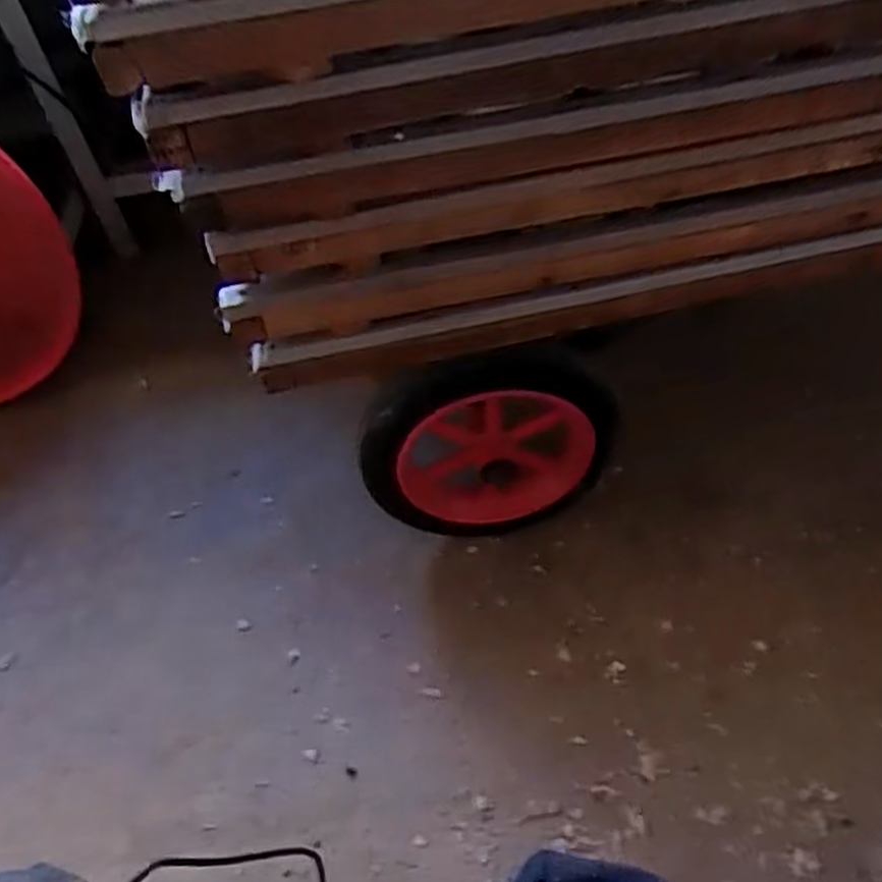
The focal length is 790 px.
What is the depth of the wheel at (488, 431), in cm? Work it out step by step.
Edges: (359, 443), (614, 443)
Physical size ≈ 28.2 cm
Size in pixels = 614 - 359 = 255 px
Depth = focal length * physical size / size in pixels = 790 * 28.2 / 255 = 87.4 cm
